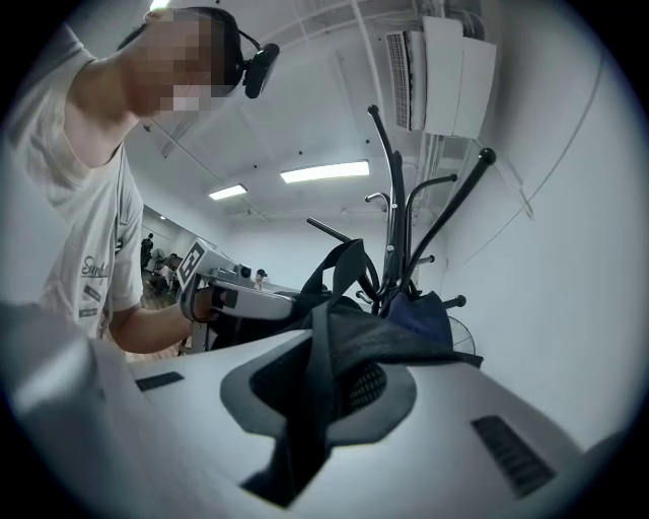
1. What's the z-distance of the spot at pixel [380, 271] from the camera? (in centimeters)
244.7 centimeters
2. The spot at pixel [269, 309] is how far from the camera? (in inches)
5.4 inches
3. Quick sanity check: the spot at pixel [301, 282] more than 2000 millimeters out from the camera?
yes
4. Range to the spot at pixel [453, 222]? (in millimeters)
1776 millimeters
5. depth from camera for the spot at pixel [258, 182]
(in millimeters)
2760 millimeters
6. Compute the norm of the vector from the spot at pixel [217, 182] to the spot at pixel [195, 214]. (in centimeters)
98.9 centimeters
